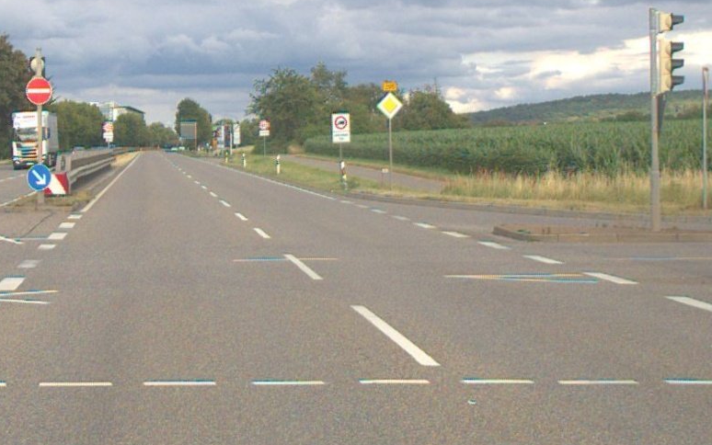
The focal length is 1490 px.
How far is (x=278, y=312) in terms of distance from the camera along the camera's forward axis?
45.9ft

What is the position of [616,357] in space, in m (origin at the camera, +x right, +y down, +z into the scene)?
(1.92, 0.95, 11.39)

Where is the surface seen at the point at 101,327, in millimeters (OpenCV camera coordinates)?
(-2167, 861, 12588)

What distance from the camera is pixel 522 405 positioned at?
9167 mm

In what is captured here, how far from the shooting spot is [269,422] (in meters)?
8.37

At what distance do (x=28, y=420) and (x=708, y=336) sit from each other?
661 centimetres

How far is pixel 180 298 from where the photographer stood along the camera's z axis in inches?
594

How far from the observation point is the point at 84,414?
857cm

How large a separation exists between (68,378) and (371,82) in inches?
1444

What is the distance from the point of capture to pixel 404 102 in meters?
45.9

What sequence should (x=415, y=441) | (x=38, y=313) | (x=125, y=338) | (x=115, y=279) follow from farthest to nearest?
(x=115, y=279)
(x=38, y=313)
(x=125, y=338)
(x=415, y=441)

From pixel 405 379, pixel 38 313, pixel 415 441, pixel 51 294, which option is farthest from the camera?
pixel 51 294

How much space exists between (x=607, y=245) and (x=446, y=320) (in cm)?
1195

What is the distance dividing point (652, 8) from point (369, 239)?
6.32 m

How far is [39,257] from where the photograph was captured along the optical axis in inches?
797

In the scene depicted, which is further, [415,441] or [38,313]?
[38,313]

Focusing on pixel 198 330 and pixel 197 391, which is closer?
pixel 197 391

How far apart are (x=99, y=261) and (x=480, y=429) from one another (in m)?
12.3

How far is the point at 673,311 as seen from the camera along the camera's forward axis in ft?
48.9

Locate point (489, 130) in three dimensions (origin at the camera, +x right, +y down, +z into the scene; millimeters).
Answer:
(6778, -4497, 76880)

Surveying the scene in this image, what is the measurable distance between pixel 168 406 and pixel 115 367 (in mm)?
1603

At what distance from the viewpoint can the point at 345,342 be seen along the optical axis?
1183 cm

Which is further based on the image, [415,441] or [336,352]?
[336,352]
